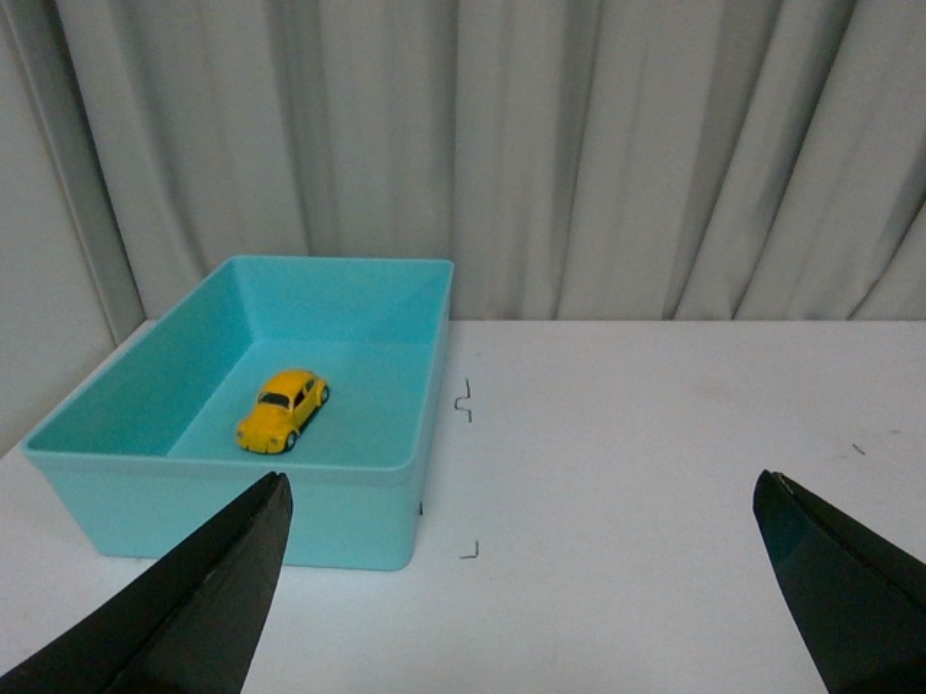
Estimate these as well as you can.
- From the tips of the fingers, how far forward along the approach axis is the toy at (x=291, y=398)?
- ~0.321 m
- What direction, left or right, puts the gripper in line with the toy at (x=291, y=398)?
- left
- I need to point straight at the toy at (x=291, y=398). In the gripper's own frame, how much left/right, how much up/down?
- left 0.151 m, down 0.202 m
